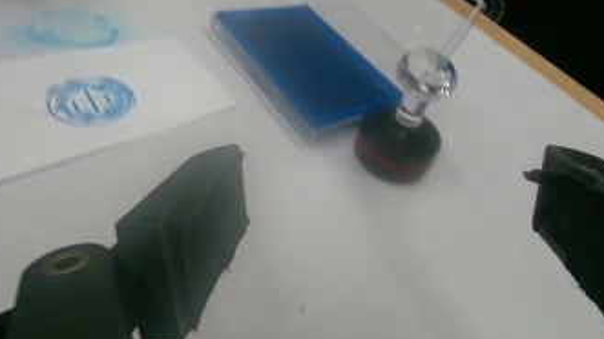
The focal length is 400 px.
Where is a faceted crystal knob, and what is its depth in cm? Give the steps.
Position in the image: (427, 77)
Opposite edges: (399, 65), (432, 99)
Apparent size = sqrt((432 - 399)^2 + (99 - 65)^2) = 47 px
True size: about 2.6 cm
Depth = focal length * true size / apparent size = 400 * 2.6 / 47 = 22.1 cm
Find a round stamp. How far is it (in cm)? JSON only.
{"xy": [90, 101], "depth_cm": 22.2}
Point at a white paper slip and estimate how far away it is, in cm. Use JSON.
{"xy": [64, 104], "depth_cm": 21.4}
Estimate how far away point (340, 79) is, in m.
0.285
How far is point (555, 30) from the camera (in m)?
1.750
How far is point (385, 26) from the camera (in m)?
0.391
